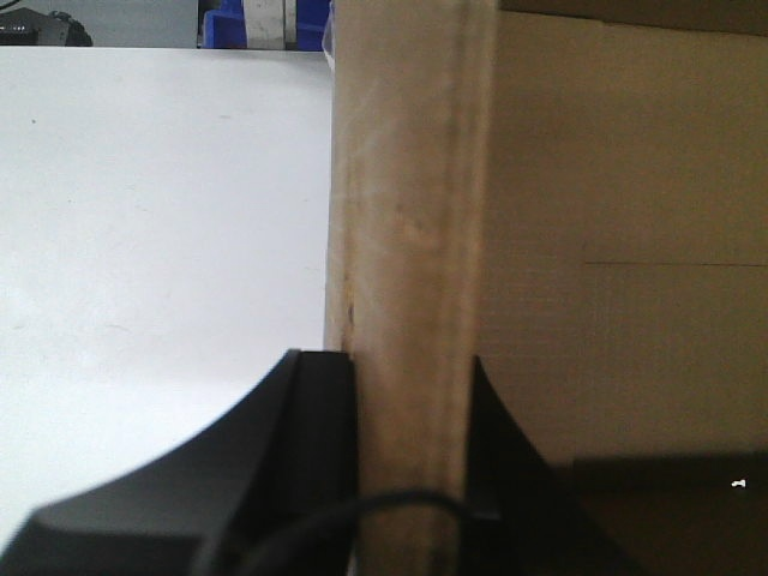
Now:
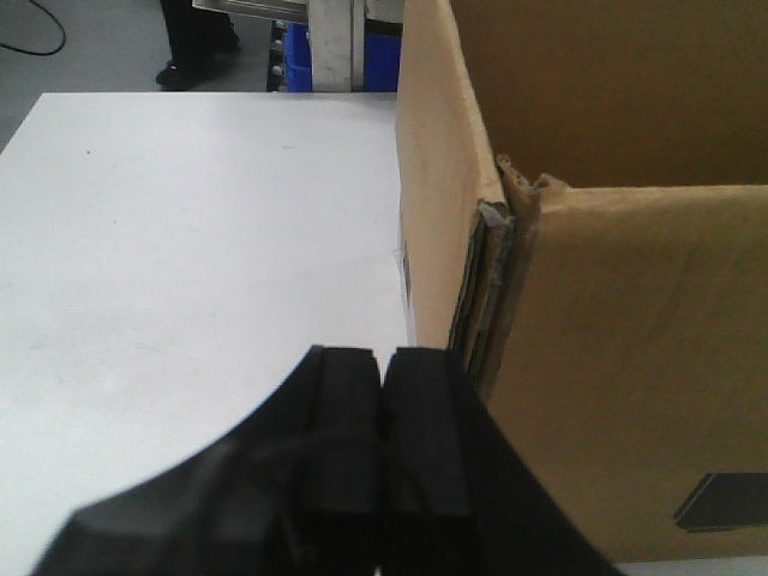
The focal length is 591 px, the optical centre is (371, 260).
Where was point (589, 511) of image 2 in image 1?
hidden
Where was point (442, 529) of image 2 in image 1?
on the gripper
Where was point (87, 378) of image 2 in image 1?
[66, 355]
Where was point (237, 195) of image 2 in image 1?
[180, 170]
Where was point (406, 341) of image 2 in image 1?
[328, 320]
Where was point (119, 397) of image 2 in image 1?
[96, 371]
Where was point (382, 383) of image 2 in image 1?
on the gripper
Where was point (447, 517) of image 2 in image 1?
on the gripper
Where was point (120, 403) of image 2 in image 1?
[98, 377]
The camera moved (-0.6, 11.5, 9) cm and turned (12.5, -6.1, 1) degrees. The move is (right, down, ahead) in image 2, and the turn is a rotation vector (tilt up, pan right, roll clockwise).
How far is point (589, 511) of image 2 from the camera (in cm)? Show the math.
In image 1: hidden, so can't triangulate
Depth by eye ~ 25.8 cm
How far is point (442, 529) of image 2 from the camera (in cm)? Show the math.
In image 1: it moves with the camera, so can't triangulate
Depth by eye ~ 6.8 cm
